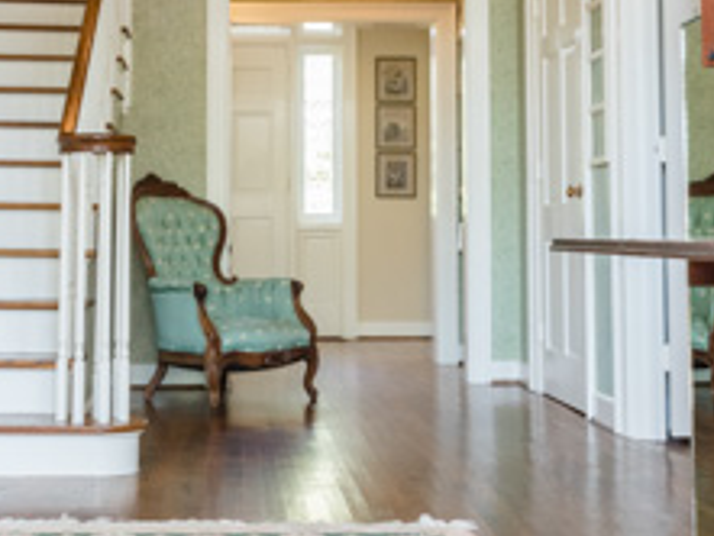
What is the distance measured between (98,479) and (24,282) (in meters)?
1.18

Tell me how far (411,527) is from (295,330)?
2.62 metres

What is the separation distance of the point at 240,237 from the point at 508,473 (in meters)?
5.94

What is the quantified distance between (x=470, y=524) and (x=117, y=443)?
49.7 inches

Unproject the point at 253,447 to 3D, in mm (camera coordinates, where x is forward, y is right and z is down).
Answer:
(4584, -377, 639)

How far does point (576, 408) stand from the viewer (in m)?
5.60

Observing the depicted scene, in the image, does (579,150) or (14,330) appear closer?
(14,330)

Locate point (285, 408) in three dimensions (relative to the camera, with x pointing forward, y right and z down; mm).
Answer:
(5706, -324, 623)

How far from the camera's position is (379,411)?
5.58 m

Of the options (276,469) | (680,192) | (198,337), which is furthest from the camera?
(198,337)

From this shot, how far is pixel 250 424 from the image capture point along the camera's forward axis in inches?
203

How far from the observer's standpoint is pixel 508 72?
6.61 metres

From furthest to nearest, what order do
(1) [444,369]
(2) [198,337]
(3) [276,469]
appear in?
1. (1) [444,369]
2. (2) [198,337]
3. (3) [276,469]

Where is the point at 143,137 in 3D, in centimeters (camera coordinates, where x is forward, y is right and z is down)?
(644, -111, -68)

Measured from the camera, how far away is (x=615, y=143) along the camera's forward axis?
4968mm

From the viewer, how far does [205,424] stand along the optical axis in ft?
16.9

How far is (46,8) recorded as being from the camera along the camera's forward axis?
21.8 ft

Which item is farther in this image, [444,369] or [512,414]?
[444,369]

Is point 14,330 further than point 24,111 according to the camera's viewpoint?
No

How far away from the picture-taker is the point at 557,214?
5.91m

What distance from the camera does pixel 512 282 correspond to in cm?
665

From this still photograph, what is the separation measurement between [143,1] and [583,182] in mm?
2509

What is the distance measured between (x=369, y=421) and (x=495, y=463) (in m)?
1.09
